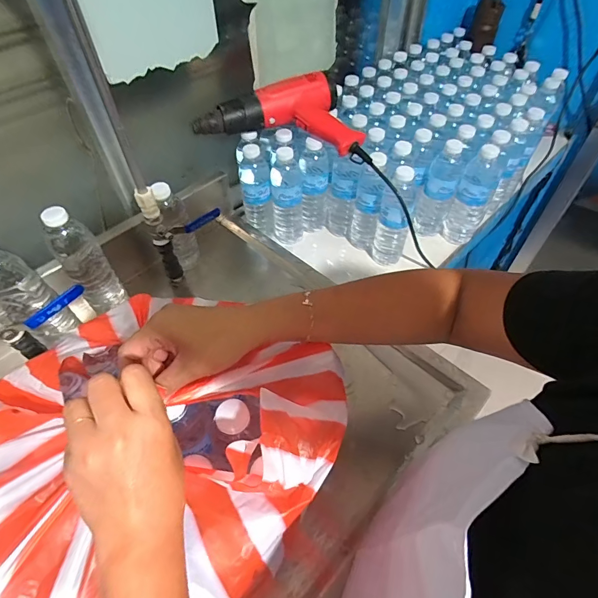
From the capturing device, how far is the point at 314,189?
745 millimetres

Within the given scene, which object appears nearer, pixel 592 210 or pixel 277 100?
pixel 277 100

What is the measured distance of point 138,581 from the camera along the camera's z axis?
0.233 meters

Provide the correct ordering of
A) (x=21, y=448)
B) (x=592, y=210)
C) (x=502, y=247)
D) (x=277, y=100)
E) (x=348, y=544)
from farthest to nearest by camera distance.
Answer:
1. (x=592, y=210)
2. (x=502, y=247)
3. (x=277, y=100)
4. (x=348, y=544)
5. (x=21, y=448)

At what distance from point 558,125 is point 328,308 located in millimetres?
1080

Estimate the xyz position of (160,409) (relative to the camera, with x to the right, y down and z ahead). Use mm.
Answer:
(-96, 76, 260)

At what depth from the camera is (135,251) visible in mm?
714

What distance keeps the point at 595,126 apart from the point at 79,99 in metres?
1.153

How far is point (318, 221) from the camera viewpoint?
82.8 cm

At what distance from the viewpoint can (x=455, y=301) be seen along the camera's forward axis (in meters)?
0.366

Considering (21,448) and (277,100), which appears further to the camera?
(277,100)

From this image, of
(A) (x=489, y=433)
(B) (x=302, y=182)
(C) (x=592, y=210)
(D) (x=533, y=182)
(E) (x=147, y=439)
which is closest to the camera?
(E) (x=147, y=439)

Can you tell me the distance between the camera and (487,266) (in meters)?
1.419

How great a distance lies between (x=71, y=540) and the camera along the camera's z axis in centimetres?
28.1

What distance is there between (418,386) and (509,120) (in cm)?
57.2

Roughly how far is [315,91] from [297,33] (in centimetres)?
20.0

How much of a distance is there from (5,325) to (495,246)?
140.6cm

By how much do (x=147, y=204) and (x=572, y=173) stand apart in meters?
1.174

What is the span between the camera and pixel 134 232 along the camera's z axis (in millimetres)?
693

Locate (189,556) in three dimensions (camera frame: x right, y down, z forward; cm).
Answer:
(-8.0, 18.9, 27.6)

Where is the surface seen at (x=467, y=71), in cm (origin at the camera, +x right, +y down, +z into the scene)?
(39.2, -52.9, 87.4)

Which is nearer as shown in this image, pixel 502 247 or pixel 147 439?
pixel 147 439

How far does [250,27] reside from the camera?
669 millimetres
